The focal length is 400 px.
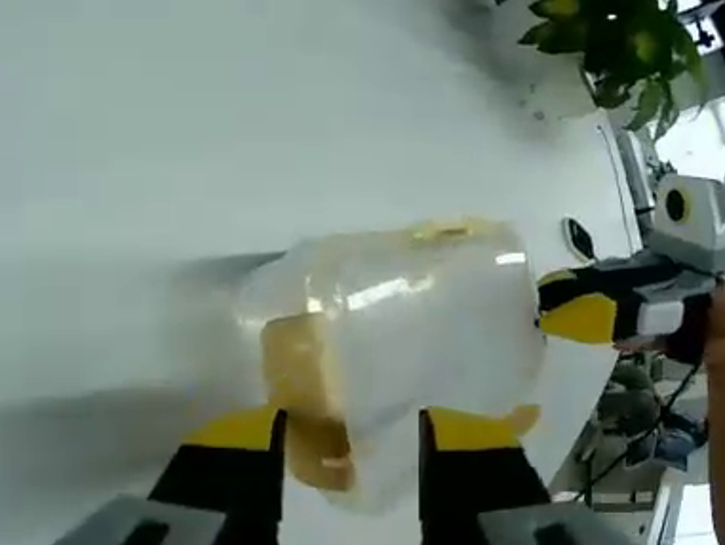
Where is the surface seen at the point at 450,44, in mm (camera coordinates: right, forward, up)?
(104, 400, 258)

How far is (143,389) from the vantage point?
147 millimetres

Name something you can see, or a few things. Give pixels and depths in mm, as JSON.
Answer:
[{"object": "round white table", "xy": [35, 94], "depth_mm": 121}]

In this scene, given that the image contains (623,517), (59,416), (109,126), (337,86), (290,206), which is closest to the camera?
(59,416)

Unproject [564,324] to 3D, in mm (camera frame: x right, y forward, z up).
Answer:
(119, 216, -34)

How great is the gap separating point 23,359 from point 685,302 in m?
0.346

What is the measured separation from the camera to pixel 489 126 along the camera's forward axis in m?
0.421

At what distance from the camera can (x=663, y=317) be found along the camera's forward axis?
0.197m

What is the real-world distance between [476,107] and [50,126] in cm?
40.5

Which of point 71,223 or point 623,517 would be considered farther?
point 623,517

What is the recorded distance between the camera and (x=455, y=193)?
339mm

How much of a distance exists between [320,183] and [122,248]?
12.2 cm

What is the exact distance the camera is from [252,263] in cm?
19.5

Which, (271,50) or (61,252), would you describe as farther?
(271,50)

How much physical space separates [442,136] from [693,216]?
22.6cm

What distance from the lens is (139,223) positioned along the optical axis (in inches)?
6.15

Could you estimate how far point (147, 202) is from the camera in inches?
6.29

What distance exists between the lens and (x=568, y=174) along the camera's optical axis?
631mm
